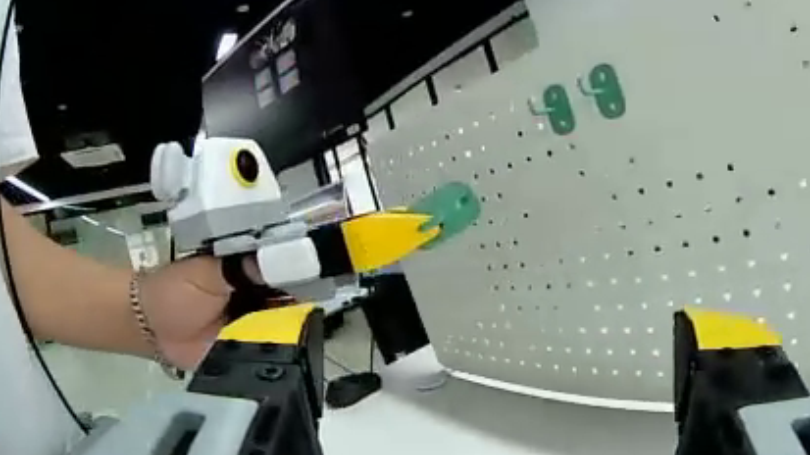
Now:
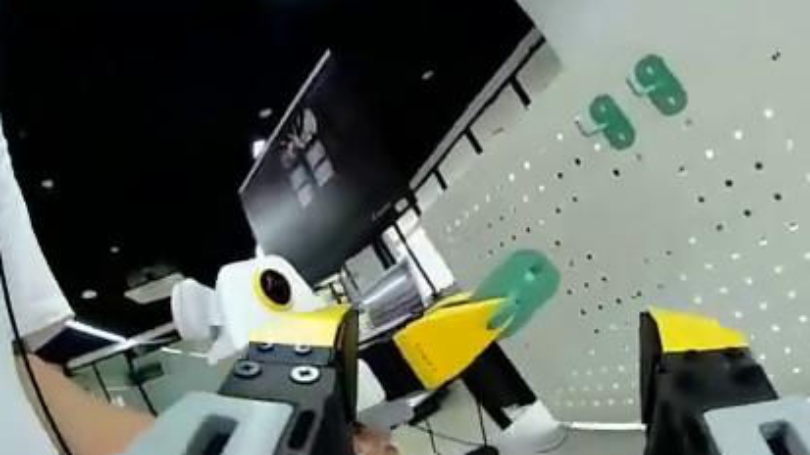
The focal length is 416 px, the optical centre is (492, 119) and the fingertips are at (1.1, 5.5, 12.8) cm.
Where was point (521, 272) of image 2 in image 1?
[452, 199]
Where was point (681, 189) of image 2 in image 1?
[604, 183]
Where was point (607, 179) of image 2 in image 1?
[540, 157]
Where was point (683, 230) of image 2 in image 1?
[600, 218]
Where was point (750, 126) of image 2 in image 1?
[678, 147]
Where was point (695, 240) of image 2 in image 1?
[609, 229]
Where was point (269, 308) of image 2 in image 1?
[238, 183]
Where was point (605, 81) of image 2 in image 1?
[562, 73]
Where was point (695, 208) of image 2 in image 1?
[614, 202]
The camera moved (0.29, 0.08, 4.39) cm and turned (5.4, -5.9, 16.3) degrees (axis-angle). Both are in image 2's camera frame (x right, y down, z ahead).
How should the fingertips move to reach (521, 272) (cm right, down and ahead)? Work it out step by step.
Same point in image 1: (452, 199)
Lens distortion: too large to triangulate
Depth by eye ~ 14.7 cm
Right of the camera ~ 1.1 cm
Down from the camera ~ 5.7 cm
From the fingertips = (right, down, depth) - fingertips = (1.1, 5.7, 14.7) - (1.1, 5.5, 12.8) = (0.0, 0.2, 1.9) cm
If I closed now, would that point be between the fingertips? no
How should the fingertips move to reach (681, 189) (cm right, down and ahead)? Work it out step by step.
Same point in image 1: (604, 183)
Lens distortion: too large to triangulate
Depth by eye ~ 27.9 cm
Right of the camera ~ 13.8 cm
Down from the camera ~ 5.1 cm
From the fingertips = (right, down, depth) - fingertips = (13.8, 5.1, 27.9) - (1.1, 5.5, 12.8) = (12.7, -0.4, 15.1) cm
If I closed now, would that point be between the fingertips? no
